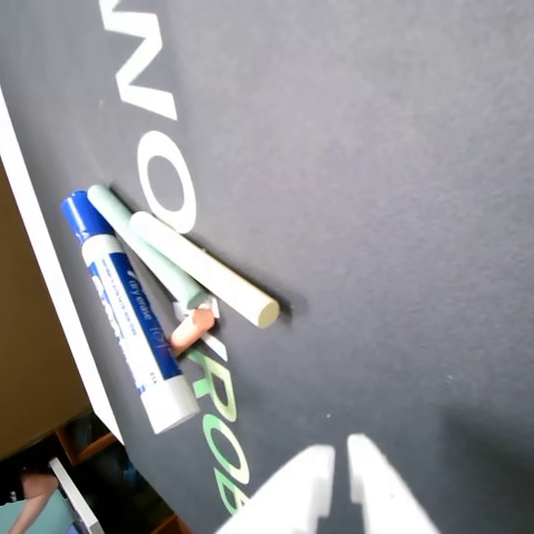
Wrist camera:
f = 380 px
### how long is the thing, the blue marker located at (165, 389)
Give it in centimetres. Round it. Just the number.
12

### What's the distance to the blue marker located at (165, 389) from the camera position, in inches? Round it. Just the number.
6

